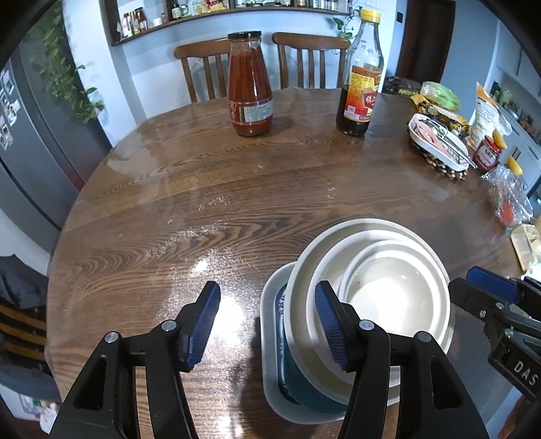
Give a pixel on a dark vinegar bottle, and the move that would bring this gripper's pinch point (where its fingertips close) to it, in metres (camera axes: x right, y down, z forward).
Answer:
(360, 74), offset (0.140, -0.272, 0.097)

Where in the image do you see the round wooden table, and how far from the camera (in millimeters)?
(237, 189), 269 millimeters

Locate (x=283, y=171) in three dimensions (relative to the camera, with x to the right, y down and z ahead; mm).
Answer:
(20, -84, 285)

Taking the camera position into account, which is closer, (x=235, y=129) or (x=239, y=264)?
(x=239, y=264)

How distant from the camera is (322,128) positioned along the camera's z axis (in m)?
0.35

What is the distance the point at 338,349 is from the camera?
2.85 inches

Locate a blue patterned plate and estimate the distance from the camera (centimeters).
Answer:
[287, 365], 13.8 centimeters

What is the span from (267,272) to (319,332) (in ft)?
0.33

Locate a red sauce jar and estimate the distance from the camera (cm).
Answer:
[250,84], 25.4 cm

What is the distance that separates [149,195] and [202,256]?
5.72 inches

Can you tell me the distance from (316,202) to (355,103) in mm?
194

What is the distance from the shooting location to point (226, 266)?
0.698 feet

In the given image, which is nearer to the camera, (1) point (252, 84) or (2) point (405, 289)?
(2) point (405, 289)

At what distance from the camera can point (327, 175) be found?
0.28 metres

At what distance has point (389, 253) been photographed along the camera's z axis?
136 millimetres

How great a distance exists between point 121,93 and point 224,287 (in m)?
1.25

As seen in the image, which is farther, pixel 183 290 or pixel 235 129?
pixel 235 129

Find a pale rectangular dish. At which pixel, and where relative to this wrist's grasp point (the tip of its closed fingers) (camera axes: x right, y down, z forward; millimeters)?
[271, 355], offset (2, 64, 15)

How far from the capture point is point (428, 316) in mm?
113

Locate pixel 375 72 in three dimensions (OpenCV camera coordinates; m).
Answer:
(0.162, -0.242, 0.218)

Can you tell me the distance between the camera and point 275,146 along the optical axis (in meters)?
0.32

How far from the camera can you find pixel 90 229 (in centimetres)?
24.7
